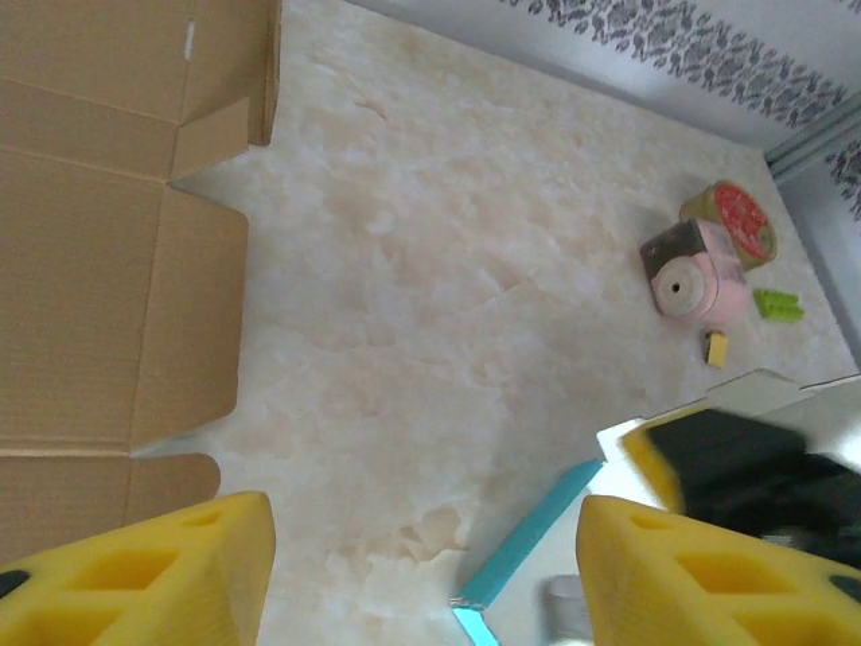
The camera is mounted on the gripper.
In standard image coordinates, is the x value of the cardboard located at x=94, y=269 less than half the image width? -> yes
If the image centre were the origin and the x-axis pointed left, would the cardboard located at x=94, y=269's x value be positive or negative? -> positive
